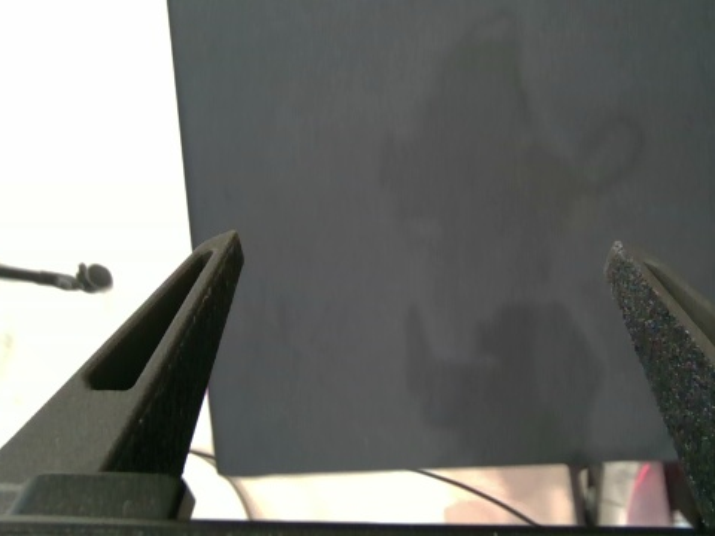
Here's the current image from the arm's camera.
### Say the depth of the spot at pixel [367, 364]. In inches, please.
Roughly 14.4 inches

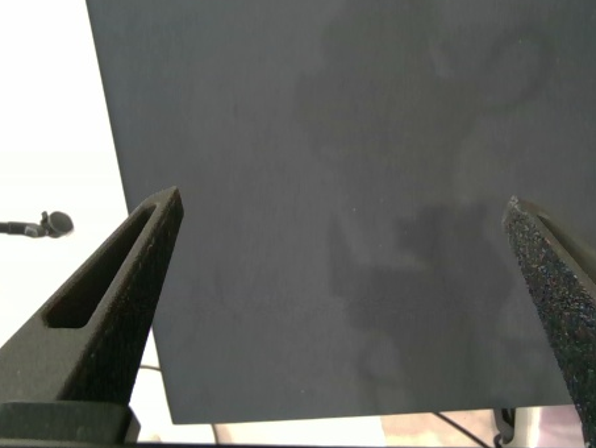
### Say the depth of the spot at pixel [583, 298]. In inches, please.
Roughly 3.4 inches

